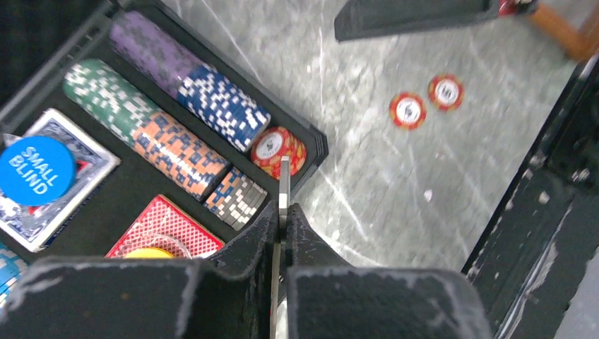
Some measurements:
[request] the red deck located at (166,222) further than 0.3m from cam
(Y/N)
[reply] N
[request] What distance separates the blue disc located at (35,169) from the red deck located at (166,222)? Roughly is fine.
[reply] 0.10m
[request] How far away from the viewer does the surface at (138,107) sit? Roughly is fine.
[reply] 0.23m
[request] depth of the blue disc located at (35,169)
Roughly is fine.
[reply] 0.21m
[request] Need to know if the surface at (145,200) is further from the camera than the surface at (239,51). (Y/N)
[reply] N
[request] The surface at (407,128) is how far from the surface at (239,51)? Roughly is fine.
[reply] 0.19m
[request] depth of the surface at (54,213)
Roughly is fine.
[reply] 0.22m
